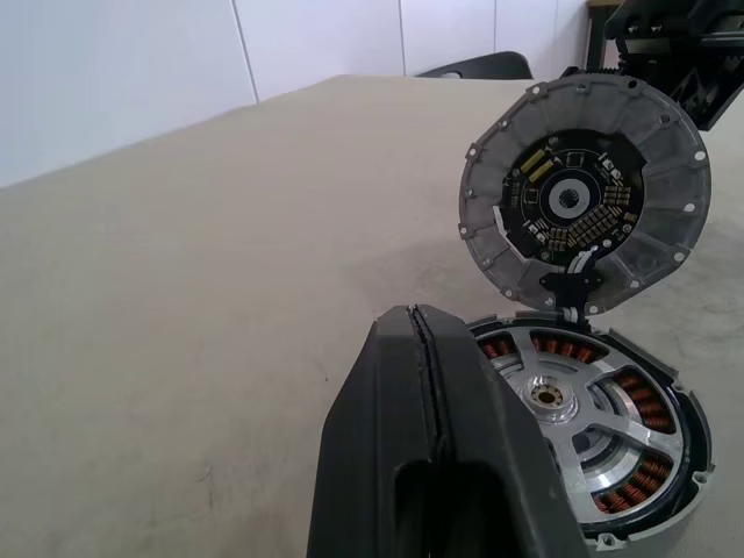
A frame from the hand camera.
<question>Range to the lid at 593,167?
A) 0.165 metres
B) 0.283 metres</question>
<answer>A)</answer>
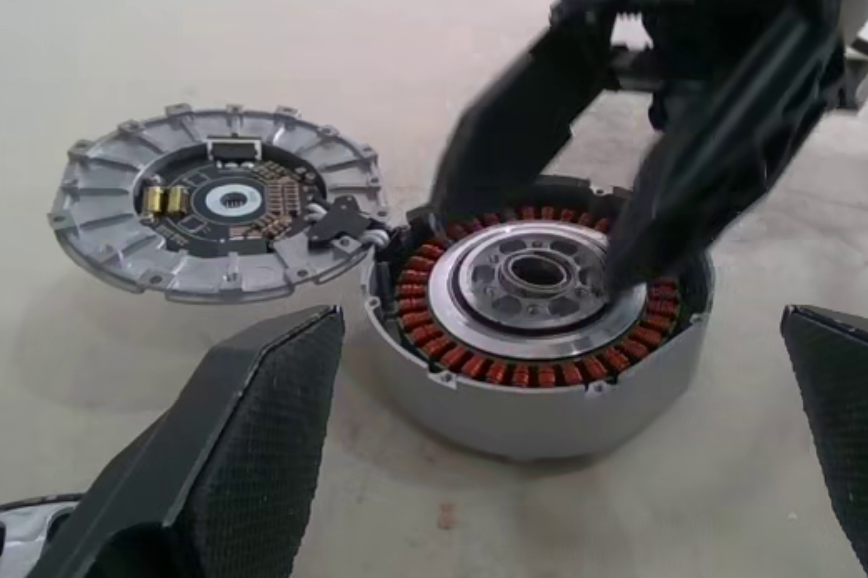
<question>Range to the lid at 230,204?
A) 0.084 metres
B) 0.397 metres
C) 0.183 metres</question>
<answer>C)</answer>
